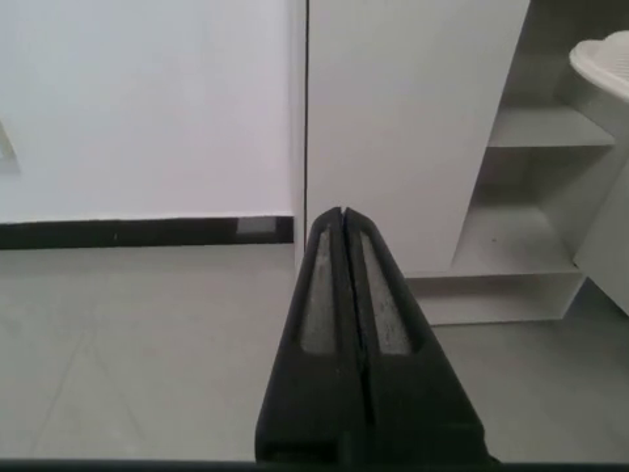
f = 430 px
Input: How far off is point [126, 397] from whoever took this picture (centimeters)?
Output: 57.3 centimeters
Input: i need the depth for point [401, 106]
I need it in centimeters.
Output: 44.1 centimeters
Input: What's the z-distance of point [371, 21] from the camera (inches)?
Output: 15.2 inches
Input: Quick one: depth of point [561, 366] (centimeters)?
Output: 64.3 centimeters
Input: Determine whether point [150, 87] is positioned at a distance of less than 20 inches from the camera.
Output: No
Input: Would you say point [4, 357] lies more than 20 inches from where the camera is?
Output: Yes
